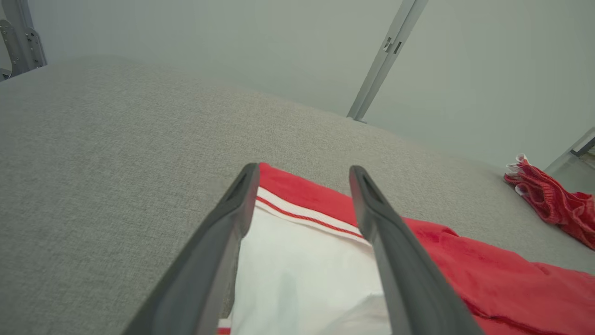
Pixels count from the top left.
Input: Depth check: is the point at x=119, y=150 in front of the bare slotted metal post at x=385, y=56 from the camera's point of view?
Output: yes
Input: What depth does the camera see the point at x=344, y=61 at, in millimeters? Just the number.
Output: 647
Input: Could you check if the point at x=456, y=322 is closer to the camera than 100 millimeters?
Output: yes
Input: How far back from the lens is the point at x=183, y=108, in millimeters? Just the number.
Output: 278
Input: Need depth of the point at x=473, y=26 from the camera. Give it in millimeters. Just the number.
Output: 607
